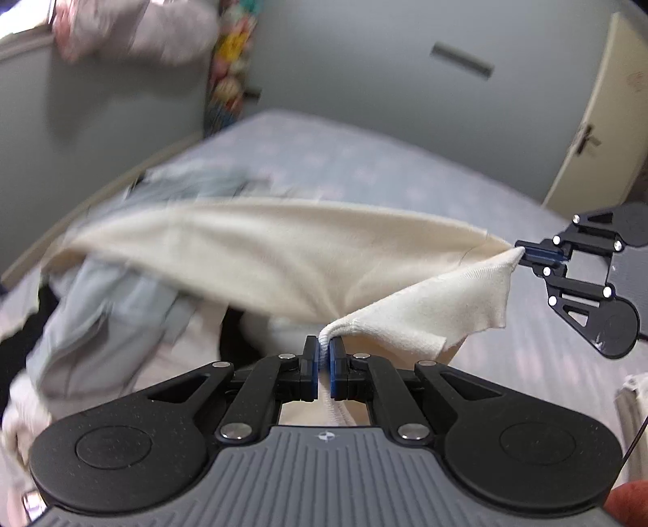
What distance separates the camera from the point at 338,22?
1.437 metres

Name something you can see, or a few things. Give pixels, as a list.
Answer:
- cream sweater (283, 259)

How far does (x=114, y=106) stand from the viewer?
1.018 meters

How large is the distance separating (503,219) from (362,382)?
1029 mm

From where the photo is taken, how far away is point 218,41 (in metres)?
1.458

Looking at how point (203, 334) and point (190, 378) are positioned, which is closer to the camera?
point (190, 378)

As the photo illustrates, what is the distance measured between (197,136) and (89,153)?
3.166 feet

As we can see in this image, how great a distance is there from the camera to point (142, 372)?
9.49 inches

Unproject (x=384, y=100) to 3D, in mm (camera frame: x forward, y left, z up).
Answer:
(1717, -391, 1117)

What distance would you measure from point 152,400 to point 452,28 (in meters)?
2.163

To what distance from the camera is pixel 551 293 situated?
200mm

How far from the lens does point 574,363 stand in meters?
0.474

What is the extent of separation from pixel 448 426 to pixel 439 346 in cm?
11.8

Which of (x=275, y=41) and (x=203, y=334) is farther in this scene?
(x=275, y=41)

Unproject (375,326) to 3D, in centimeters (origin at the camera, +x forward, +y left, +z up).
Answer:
(16.6, -2.9, -3.0)

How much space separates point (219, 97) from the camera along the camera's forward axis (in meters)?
1.729

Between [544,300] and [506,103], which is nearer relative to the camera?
[544,300]

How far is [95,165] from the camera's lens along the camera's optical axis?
3.545ft
